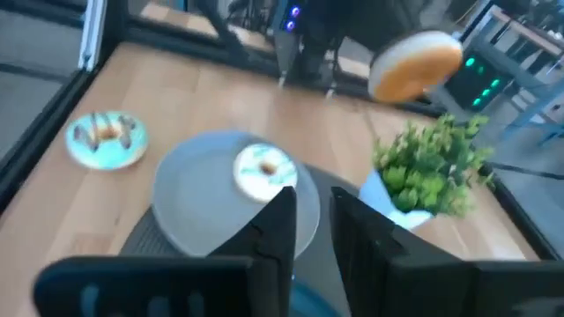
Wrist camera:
(1) In this photo, does the white donut at (265, 172) lie less than 30 cm from the point the shot was taken from?
(A) Yes (B) No
Solution: (B) No
(2) What's the camera depth reading for the surface at (191, 250)?
(A) 27.4 cm (B) 49.1 cm
Solution: (A) 27.4 cm
(3) Distance, the white donut at (265, 172) to the surface at (390, 184)?
(A) 8.6 cm (B) 4.8 cm (C) 15.2 cm
Solution: (C) 15.2 cm
(4) Does the gap between the lens and the surface at (541, 77) exceed 200 cm?
(A) Yes (B) No
Solution: (A) Yes
(5) closest to cam between the surface at (220, 153) and the surface at (17, 261)?
(A) the surface at (220, 153) (B) the surface at (17, 261)
Solution: (B) the surface at (17, 261)
